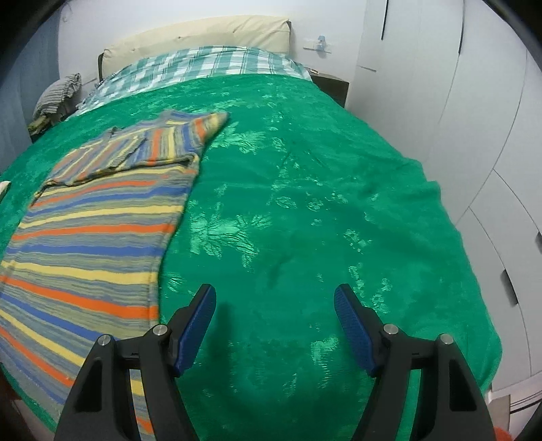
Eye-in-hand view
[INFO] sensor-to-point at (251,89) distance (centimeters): 53.7
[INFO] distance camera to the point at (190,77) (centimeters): 86.5
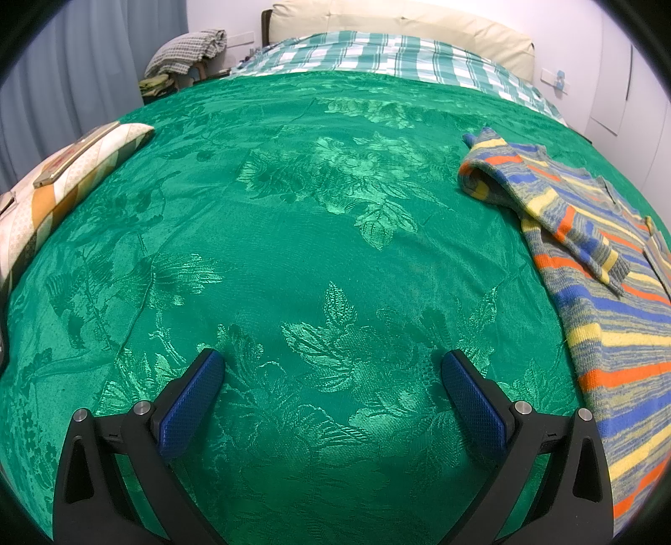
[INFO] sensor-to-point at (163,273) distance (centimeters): 11.8
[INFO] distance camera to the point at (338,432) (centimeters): 7.8
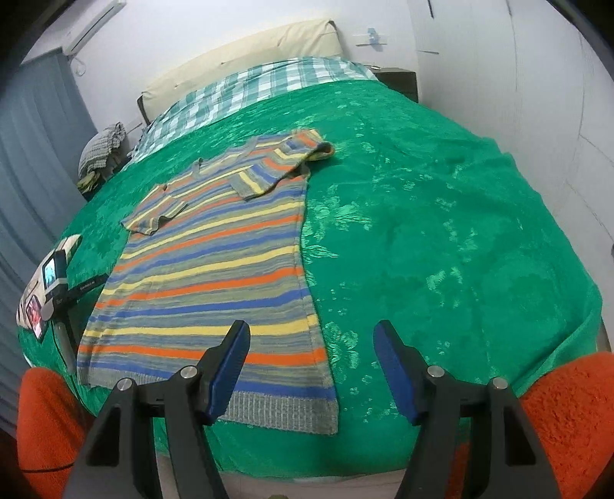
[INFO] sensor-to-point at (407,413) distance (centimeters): 6.4
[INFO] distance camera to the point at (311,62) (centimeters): 113.1
